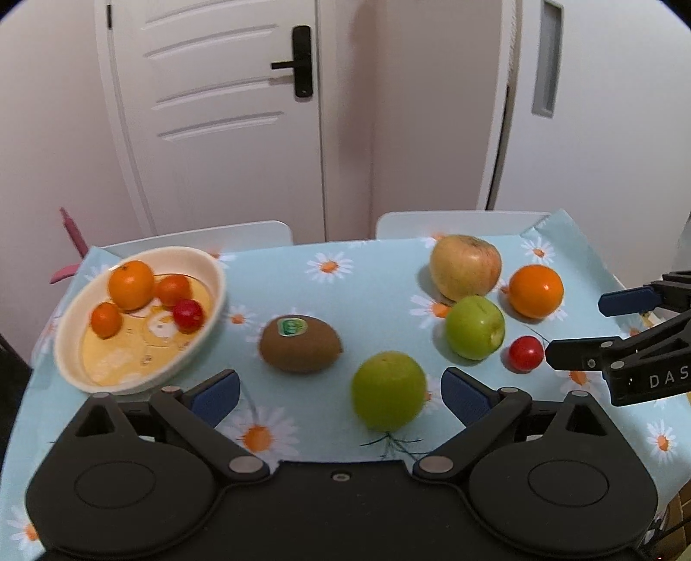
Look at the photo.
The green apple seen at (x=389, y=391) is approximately 0.053 metres in width.
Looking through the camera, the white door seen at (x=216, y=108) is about 0.949 metres away.
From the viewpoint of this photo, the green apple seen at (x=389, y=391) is 0.193 metres away.
